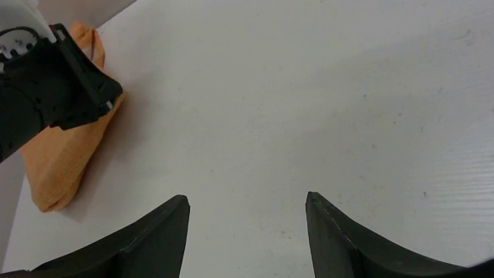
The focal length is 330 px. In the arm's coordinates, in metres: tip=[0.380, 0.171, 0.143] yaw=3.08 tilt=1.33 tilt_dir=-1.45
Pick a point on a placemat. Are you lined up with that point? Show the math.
Placemat: pixel (65, 172)
Where the gripper would land if lowered vertically: (349, 233)
Offset right in the picture ≈ -0.375 m
Offset up in the picture ≈ 0.118 m
Picture right, in the arm's axes = (cos(yaw), sin(yaw)) = (cos(3.08), sin(3.08)) = (-0.998, 0.062)
Picture up, in the arm's axes = (-sin(yaw), cos(yaw)) = (-0.062, -0.998)
Move = offset right × picture right + offset up × picture up = -0.375 × (-0.998, 0.062) + 0.118 × (-0.062, -0.998) = (0.367, -0.141) m
Target = tip + move = (0.380, 0.171) + (0.367, -0.141) = (0.747, 0.030) m
Length of the move = √(0.367² + (-0.141)²) = 0.393 m
Lined up (within 0.02 m)? 0.393 ≥ 0.02, so no
